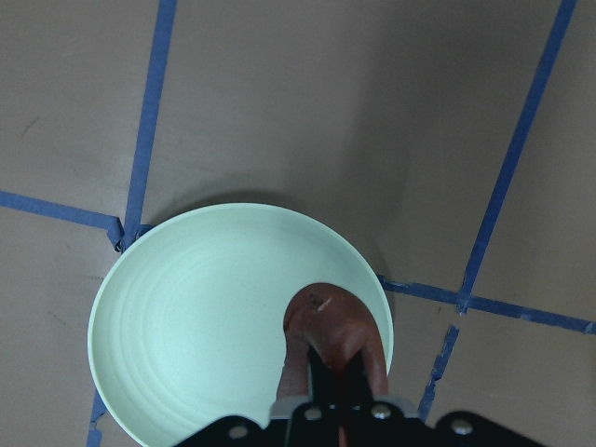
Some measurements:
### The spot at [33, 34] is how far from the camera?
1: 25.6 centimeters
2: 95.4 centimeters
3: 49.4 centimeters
1

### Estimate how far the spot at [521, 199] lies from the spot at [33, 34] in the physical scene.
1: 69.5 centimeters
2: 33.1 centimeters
2

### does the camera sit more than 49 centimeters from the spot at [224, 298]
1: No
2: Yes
1

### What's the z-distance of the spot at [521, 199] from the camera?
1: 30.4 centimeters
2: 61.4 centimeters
1

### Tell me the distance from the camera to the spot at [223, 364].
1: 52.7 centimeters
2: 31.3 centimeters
2

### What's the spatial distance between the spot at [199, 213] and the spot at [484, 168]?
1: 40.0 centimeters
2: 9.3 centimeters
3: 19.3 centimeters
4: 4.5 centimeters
3

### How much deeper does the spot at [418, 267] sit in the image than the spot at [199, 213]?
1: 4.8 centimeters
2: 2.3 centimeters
1

